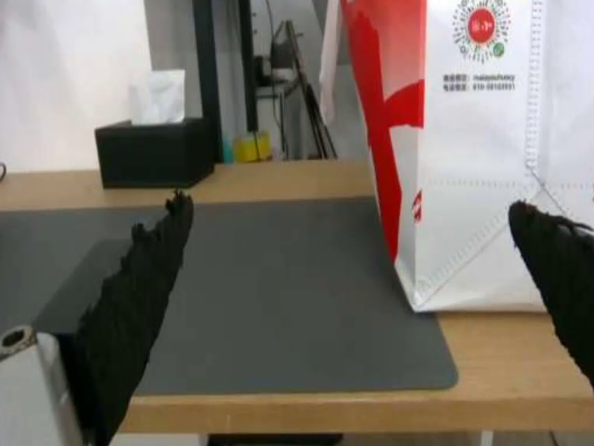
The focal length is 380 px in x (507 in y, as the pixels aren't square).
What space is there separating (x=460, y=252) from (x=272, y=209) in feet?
1.17

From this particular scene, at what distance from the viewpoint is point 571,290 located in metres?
0.10

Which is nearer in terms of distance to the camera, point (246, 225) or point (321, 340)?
point (321, 340)

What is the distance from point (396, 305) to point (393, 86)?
167 millimetres

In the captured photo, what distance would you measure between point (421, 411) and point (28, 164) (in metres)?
1.08

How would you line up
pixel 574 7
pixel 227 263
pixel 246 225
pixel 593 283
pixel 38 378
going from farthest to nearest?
pixel 246 225 > pixel 227 263 > pixel 574 7 > pixel 593 283 > pixel 38 378

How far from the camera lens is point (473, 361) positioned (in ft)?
1.05

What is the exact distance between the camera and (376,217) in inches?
22.74

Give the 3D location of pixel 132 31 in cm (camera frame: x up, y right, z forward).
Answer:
(33.9, -38.7, 89.9)

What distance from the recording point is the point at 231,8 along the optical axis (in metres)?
1.32

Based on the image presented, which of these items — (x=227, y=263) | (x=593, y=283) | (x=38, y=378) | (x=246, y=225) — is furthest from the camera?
(x=246, y=225)

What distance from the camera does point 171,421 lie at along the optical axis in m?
0.32

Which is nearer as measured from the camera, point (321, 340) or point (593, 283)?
point (593, 283)

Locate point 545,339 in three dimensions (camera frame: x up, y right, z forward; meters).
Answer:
(-0.080, 0.228, 0.334)

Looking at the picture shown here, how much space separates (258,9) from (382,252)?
2687mm

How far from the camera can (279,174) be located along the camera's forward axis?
2.689ft

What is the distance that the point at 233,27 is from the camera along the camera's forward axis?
52.93 inches

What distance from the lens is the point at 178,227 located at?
0.12 metres

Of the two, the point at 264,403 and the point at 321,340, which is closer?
the point at 264,403

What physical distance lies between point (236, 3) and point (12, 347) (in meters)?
1.48

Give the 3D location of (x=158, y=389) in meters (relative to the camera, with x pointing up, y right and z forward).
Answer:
(-0.105, -0.116, 0.326)

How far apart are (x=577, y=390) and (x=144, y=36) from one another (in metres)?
0.95

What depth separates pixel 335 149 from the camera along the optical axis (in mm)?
3113
